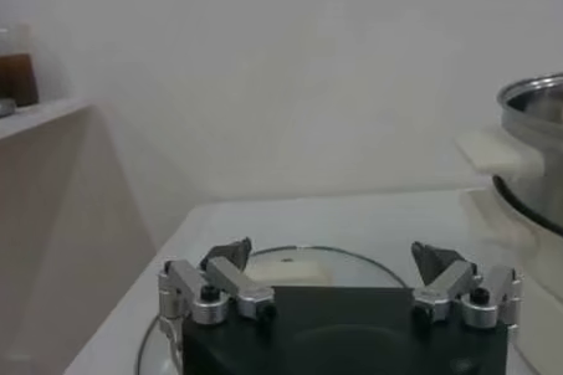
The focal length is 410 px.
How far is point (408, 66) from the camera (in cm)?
64.4
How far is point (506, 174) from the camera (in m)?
0.283
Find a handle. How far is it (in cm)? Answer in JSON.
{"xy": [496, 153], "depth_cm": 29.4}
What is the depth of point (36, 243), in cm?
79.9
